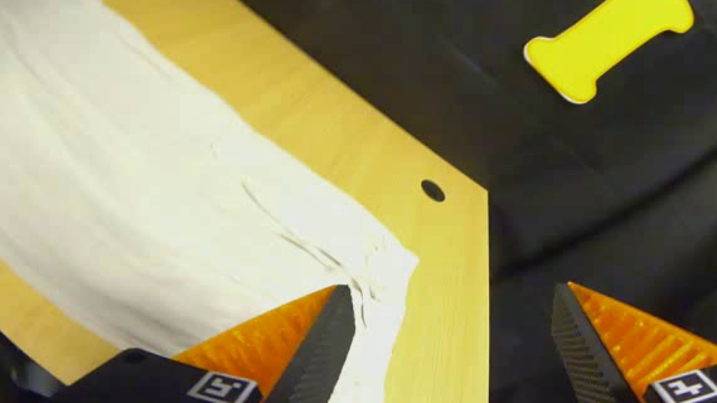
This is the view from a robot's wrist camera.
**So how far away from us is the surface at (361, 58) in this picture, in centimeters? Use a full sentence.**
The surface at (361, 58) has a depth from the camera of 72.1 centimeters.

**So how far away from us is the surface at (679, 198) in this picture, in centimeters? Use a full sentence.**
The surface at (679, 198) has a depth from the camera of 70.2 centimeters.

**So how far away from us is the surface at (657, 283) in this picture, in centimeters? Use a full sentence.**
The surface at (657, 283) has a depth from the camera of 72.8 centimeters.

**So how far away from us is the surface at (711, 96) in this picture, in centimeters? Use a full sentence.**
The surface at (711, 96) has a depth from the camera of 54.7 centimeters.

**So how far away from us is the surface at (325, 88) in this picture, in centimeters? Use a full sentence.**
The surface at (325, 88) has a depth from the camera of 71.5 centimeters.

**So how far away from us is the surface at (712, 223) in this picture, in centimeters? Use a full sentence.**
The surface at (712, 223) has a depth from the camera of 65.2 centimeters.

